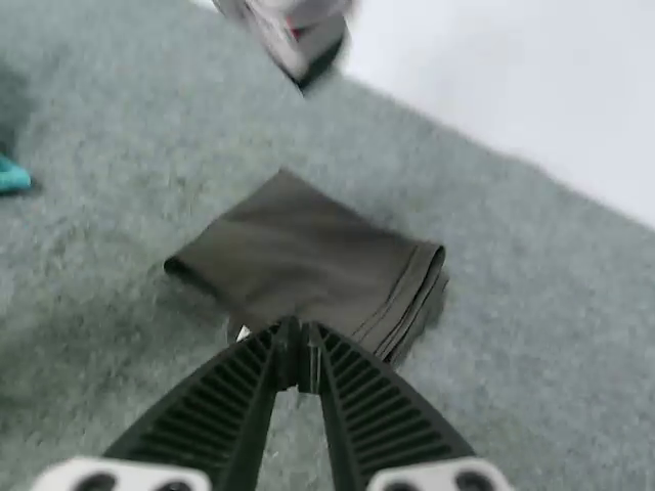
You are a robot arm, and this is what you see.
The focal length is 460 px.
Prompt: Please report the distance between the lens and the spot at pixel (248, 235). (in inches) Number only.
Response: 14.4

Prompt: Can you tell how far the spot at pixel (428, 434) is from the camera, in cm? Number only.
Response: 8.6

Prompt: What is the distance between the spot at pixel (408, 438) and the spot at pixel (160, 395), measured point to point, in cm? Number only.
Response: 24.0

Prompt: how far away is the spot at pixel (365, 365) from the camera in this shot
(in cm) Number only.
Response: 11.0

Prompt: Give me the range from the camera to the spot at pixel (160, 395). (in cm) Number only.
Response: 28.5

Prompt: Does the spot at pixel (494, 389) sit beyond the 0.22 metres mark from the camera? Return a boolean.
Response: true

